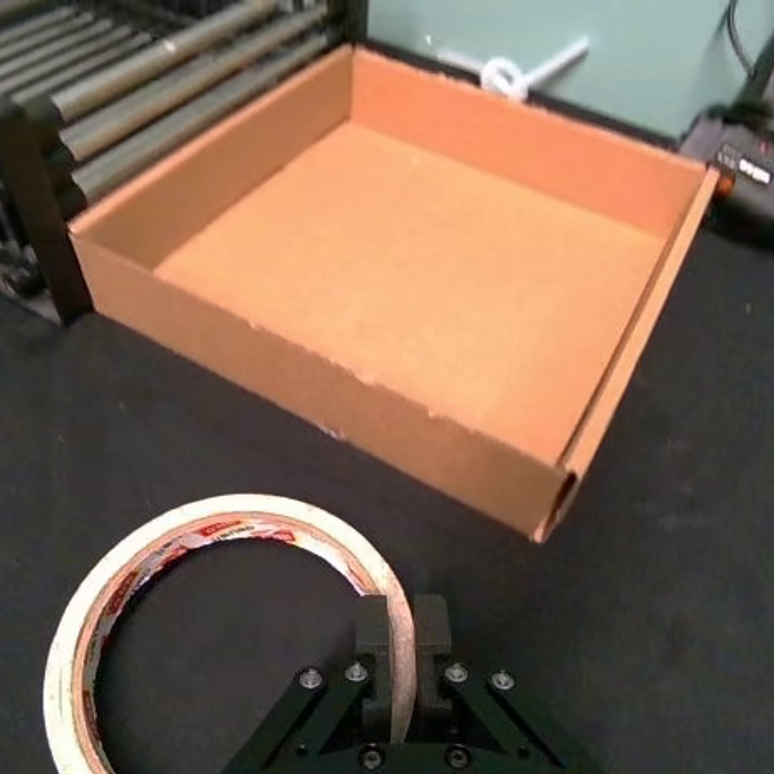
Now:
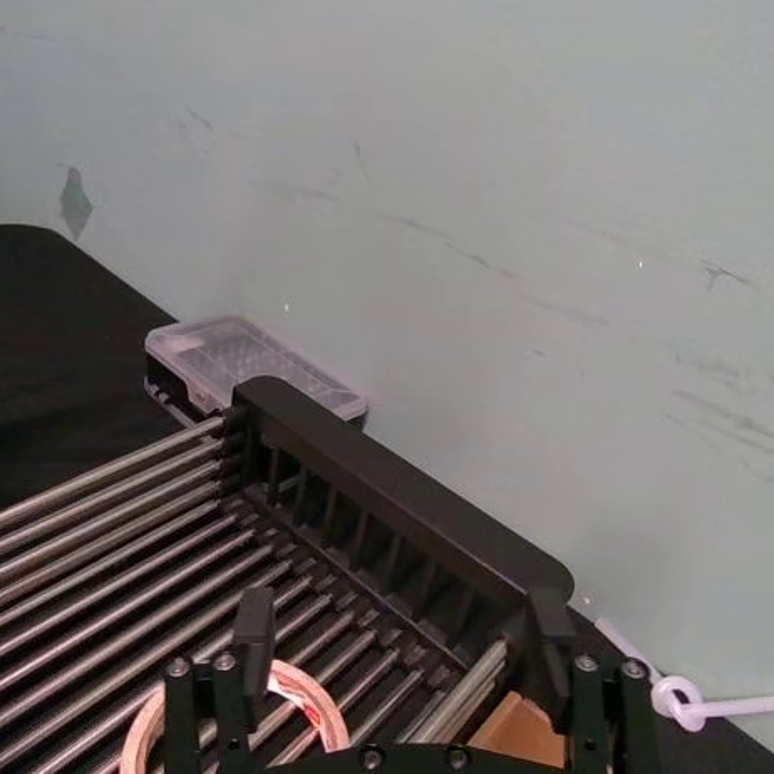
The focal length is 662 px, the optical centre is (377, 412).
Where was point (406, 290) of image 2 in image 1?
out of view
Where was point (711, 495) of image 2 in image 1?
out of view
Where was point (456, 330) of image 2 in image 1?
out of view
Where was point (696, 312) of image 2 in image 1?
out of view
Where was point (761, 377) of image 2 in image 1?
out of view
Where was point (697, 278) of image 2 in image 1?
out of view
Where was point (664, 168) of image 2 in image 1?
out of view
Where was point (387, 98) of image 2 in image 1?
out of view
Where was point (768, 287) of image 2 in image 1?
out of view
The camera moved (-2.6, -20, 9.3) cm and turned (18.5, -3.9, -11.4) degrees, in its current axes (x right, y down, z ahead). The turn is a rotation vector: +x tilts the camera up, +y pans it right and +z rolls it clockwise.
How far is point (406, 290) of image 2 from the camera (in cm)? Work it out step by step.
In image 1: out of view, so can't triangulate
Depth ≈ 42.2 cm
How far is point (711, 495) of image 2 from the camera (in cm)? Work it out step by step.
In image 1: out of view, so can't triangulate
Depth ≈ 32.2 cm
